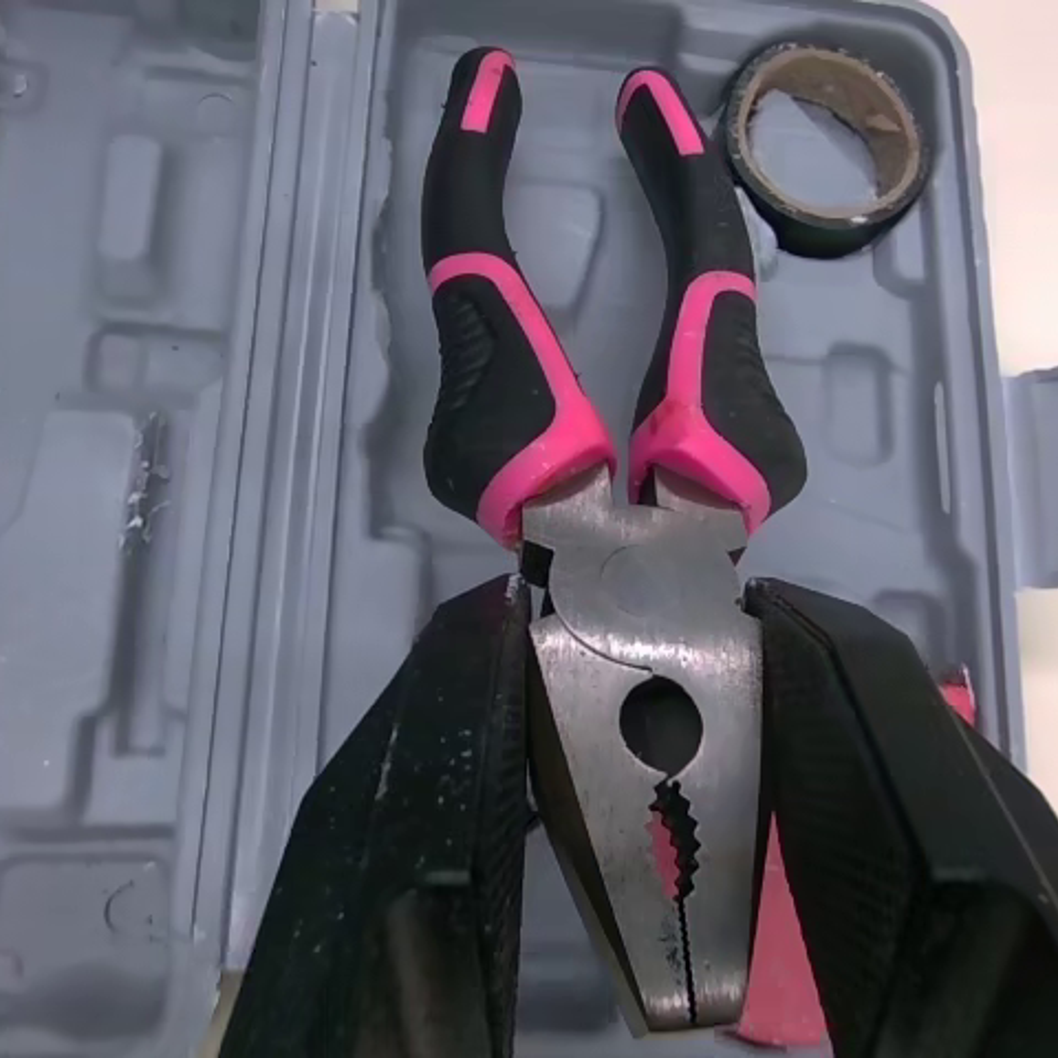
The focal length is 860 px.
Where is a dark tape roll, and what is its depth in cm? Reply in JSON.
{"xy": [840, 82], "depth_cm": 17.2}
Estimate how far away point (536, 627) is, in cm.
8.9
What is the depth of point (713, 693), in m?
0.087
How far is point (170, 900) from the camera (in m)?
0.122
